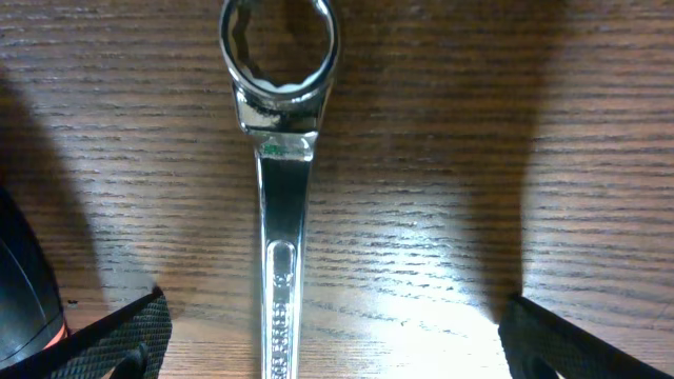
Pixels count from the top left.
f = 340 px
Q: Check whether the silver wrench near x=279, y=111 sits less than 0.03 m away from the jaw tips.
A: No
